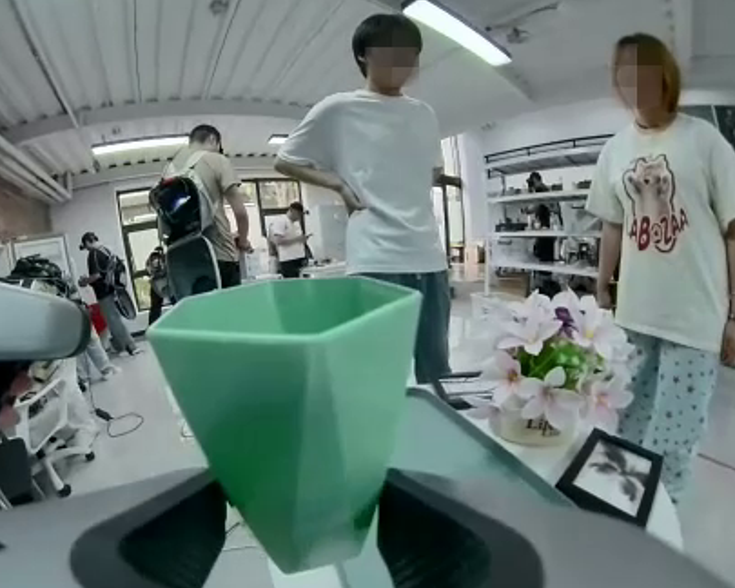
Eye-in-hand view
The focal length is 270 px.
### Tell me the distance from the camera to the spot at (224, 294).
roughly 95 mm

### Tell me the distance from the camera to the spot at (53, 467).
roughly 677 mm

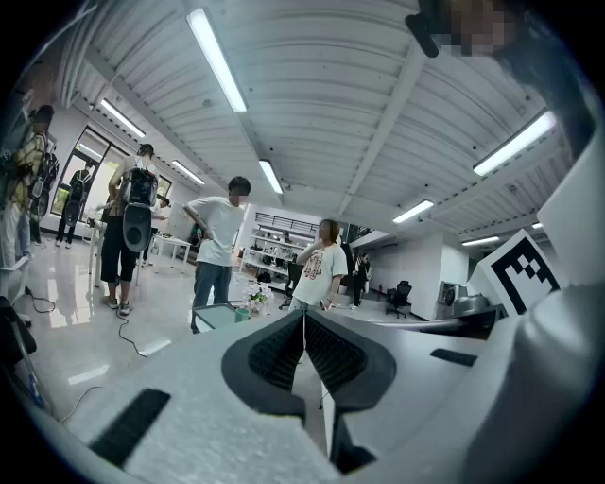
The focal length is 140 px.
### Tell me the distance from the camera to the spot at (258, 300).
roughly 751 mm

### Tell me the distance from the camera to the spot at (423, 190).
roughly 2272 mm

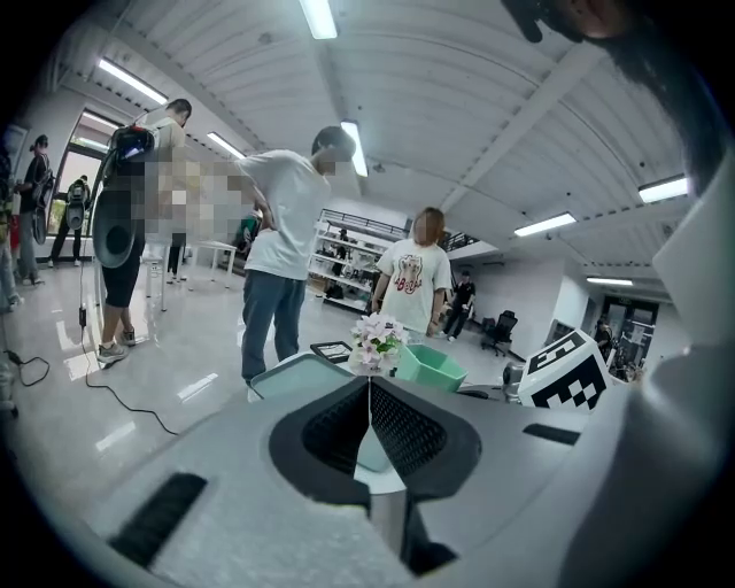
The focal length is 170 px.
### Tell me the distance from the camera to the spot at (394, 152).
roughly 2234 mm

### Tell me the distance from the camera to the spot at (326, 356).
roughly 538 mm

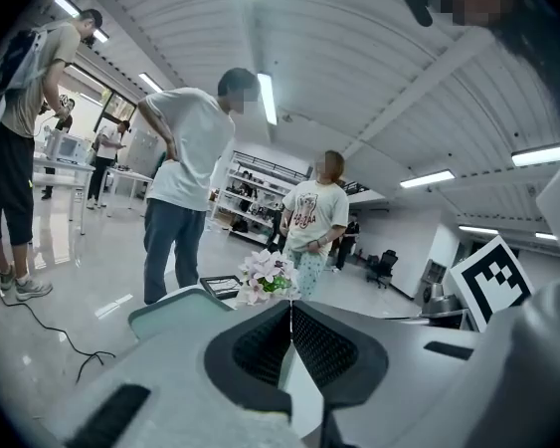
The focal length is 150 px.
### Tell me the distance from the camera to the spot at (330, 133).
roughly 2704 mm

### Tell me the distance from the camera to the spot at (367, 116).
roughly 1855 mm

